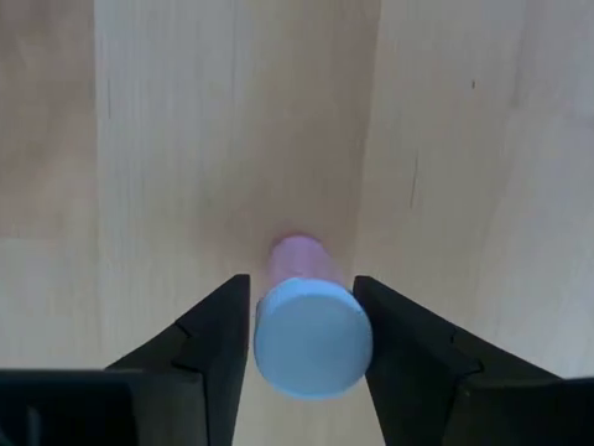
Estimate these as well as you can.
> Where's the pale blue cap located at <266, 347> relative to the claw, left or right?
The side of the gripper that the pale blue cap located at <266, 347> is on is the left.
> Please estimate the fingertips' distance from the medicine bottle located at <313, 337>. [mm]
The gap from the gripper tips to the medicine bottle located at <313, 337> is around 28 mm.
